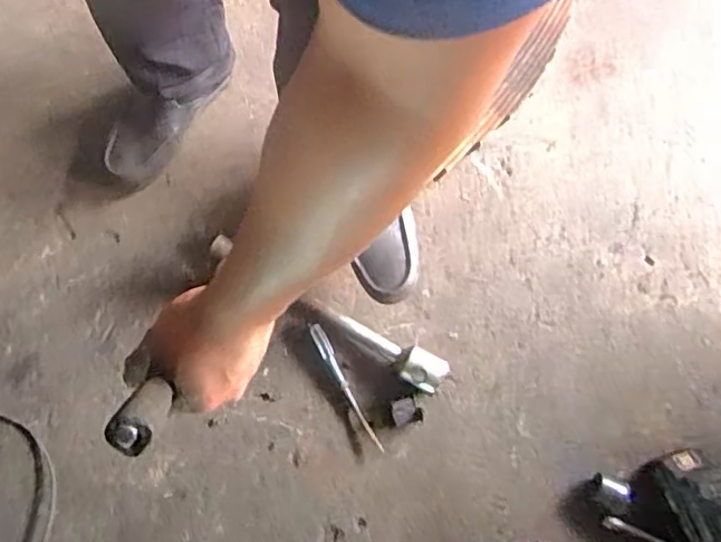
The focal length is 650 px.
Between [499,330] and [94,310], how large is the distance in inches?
25.10

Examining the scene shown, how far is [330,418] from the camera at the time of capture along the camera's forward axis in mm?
1003

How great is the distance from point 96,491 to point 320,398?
13.62 inches

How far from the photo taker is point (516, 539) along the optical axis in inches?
38.51

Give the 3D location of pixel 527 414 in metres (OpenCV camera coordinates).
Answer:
(0.247, 0.210, 1.028)

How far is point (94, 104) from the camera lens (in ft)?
3.50

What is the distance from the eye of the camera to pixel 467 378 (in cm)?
103.2

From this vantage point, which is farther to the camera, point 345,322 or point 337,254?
point 345,322

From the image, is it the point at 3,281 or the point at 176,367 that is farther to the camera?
the point at 3,281

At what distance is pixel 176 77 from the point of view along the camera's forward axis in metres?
0.92

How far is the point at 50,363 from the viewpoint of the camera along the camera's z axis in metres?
0.97

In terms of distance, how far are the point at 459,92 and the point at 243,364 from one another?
0.31 m

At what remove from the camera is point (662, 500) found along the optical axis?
98.9 centimetres

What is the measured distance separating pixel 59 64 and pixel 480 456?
37.99 inches

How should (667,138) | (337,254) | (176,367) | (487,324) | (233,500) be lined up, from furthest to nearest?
1. (667,138)
2. (487,324)
3. (233,500)
4. (176,367)
5. (337,254)

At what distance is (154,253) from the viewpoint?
102.5 cm

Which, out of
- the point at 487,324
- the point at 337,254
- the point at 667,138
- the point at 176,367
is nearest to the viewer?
the point at 337,254

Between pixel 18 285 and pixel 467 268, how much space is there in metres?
0.72

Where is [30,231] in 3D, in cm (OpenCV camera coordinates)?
(-54.3, -6.4, 101.9)

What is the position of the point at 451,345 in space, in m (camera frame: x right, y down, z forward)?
(0.138, 0.112, 1.040)

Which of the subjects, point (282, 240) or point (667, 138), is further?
point (667, 138)

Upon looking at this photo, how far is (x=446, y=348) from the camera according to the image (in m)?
1.04

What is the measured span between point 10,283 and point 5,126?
28.7 cm
